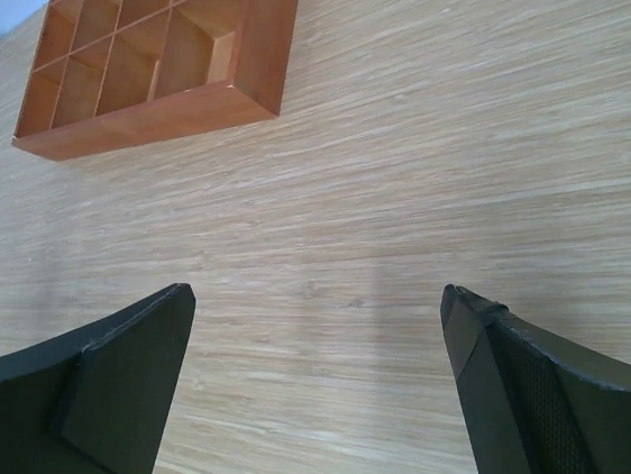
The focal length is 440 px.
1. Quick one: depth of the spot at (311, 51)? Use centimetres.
31.8 cm or so.
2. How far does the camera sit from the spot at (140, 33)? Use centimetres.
The depth is 38.8 cm.
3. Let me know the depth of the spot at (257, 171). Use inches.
Close to 12.7 in.
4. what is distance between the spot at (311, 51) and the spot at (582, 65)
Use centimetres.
approx 17.8 cm
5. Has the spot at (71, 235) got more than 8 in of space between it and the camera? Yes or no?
Yes
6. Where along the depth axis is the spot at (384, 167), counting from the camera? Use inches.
It's roughly 10.3 in from the lens.
